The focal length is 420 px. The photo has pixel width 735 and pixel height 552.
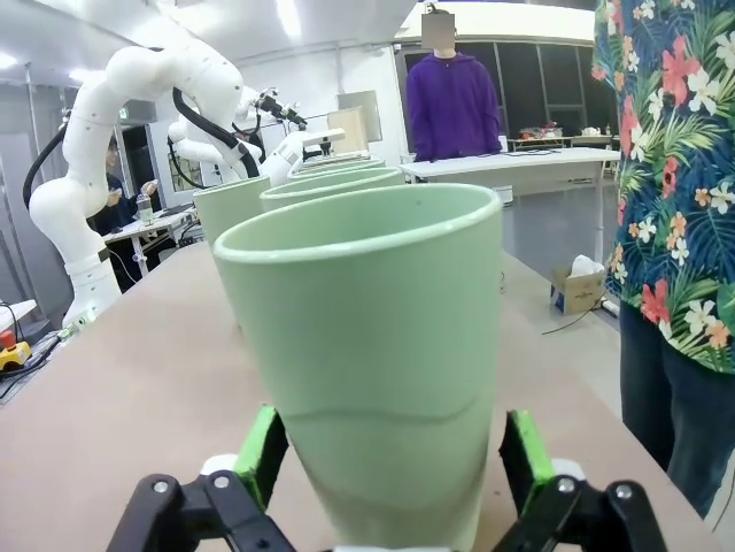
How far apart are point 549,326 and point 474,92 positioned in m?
1.38

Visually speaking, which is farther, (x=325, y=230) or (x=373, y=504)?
(x=325, y=230)

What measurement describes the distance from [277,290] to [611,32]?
644 mm

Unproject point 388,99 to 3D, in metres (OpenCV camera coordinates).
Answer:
(0.310, -2.753, 5.508)

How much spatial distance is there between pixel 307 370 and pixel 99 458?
30.7cm

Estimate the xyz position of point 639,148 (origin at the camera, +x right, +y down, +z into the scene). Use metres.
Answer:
(0.355, -0.184, 0.432)

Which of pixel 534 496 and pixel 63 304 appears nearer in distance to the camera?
pixel 534 496

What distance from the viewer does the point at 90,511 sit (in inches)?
8.36

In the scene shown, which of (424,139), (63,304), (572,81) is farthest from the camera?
(572,81)

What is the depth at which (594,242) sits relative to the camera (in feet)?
7.90

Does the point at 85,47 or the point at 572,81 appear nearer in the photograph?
the point at 85,47

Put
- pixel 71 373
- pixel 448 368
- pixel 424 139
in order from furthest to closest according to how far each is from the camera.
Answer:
1. pixel 424 139
2. pixel 71 373
3. pixel 448 368

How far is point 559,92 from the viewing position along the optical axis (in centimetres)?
574.9

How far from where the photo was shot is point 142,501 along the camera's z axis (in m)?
0.07

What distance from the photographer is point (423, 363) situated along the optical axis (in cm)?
8.1

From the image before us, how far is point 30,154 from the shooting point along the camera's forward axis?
3009 millimetres

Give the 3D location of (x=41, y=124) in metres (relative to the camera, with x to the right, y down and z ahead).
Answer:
(-3.496, -1.769, 3.152)

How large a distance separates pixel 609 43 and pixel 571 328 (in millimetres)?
1823

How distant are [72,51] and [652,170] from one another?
442.2 centimetres

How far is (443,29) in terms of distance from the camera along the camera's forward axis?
1973 mm

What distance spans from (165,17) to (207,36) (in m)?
0.99

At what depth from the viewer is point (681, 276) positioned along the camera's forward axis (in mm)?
376

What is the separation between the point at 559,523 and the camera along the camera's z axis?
0.229 feet
